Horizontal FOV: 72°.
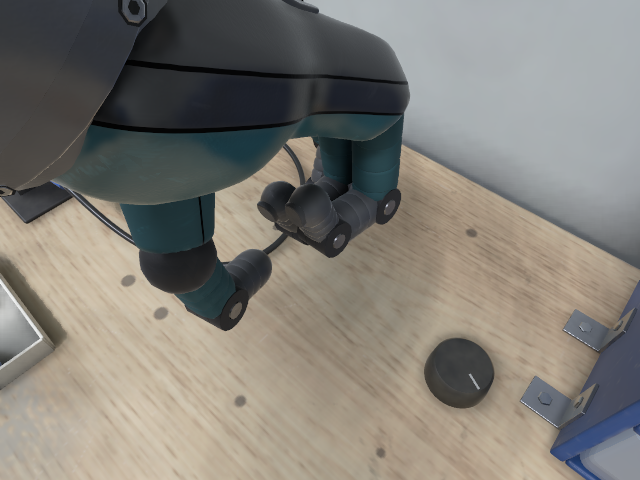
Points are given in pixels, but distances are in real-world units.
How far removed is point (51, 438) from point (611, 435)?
28.1 cm

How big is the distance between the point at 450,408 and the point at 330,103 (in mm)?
210

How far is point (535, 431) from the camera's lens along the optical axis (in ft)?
0.795

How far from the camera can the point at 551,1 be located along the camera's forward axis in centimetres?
25.2

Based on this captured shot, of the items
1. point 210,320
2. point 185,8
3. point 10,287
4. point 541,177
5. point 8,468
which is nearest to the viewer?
point 185,8

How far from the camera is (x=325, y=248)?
14.8cm

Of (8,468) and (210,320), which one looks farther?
(8,468)

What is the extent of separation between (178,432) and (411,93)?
298 millimetres

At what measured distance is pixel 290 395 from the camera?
255 millimetres

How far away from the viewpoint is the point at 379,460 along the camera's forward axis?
0.766ft

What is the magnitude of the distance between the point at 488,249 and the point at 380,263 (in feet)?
0.266

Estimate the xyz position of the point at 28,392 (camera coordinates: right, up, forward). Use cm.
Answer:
(-17.1, -8.9, 25.6)

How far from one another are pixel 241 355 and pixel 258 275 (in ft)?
0.387

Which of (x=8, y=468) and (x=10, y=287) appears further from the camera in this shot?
(x=10, y=287)

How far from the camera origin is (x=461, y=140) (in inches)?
13.90

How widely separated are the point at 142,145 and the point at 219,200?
0.295 metres

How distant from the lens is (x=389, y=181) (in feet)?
0.509

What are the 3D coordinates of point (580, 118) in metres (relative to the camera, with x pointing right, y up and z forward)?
(0.167, 0.078, 0.280)

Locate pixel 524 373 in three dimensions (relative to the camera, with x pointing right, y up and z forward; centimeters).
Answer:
(12.3, -8.0, 26.3)

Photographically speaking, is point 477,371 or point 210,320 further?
point 477,371

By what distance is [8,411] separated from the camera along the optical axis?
24.9 centimetres

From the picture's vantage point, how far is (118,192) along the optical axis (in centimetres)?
7.0

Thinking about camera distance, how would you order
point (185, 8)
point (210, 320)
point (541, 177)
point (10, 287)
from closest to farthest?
point (185, 8) < point (210, 320) < point (10, 287) < point (541, 177)
